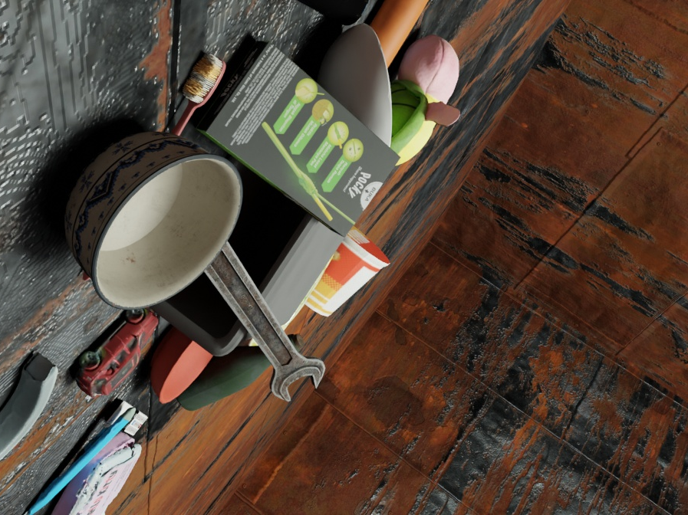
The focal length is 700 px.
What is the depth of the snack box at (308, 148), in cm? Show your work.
Opposite edges: (226, 75), (379, 189)
True size parallel to the image plane ≈ 14.9 cm
Size in pixels = √((379 − 226)² + (189 − 75)²) = 191 px
Depth = focal length × true size ÷ size in pixels = 700 × 14.9 ÷ 191 = 54.6 cm
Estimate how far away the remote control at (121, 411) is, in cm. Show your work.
Opposite edges: (126, 401), (106, 426)
True size parallel to the image plane ≈ 3.6 cm
Size in pixels = √((126 − 106)² + (426 − 401)²) = 32 px
Depth = focal length × true size ÷ size in pixels = 700 × 3.6 ÷ 32 = 78.8 cm
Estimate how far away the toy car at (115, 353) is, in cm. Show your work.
Opposite edges: (80, 389), (157, 316)
True size parallel to the image plane ≈ 9.4 cm
Size in pixels = √((157 − 80)² + (389 − 316)²) = 106 px
Depth = focal length × true size ÷ size in pixels = 700 × 9.4 ÷ 106 = 62.1 cm
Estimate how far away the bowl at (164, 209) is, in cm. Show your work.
Opposite edges: (64, 216), (238, 216)
True size parallel to the image plane ≈ 11.1 cm
Size in pixels = 238 − 64 = 174 px
Depth = focal length × true size ÷ size in pixels = 700 × 11.1 ÷ 174 = 44.7 cm
